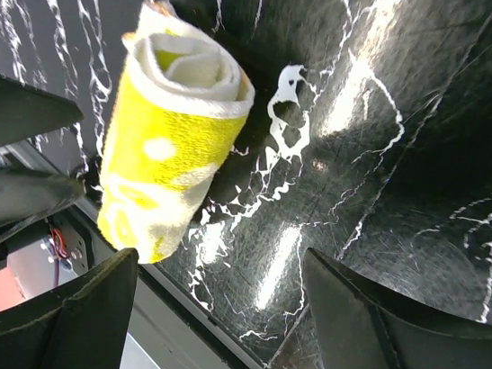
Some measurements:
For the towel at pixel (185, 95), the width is 2 inches.
